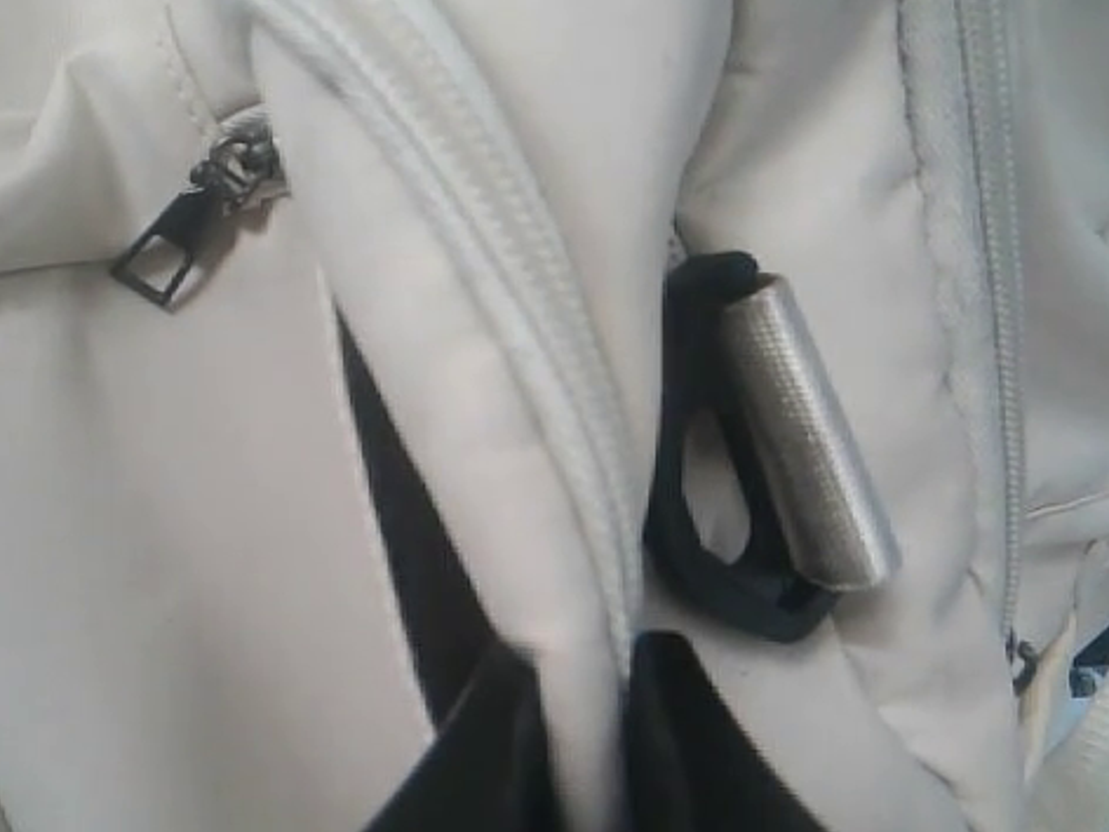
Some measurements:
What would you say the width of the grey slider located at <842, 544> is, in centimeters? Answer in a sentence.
Width-wise, the grey slider located at <842, 544> comes in at 1.1 centimeters.

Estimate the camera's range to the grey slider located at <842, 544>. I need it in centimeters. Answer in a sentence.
The camera is separated from the grey slider located at <842, 544> by 14.4 centimeters.

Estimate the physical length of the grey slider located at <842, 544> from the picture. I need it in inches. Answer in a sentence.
The longest measurement of the grey slider located at <842, 544> is around 1.6 inches.

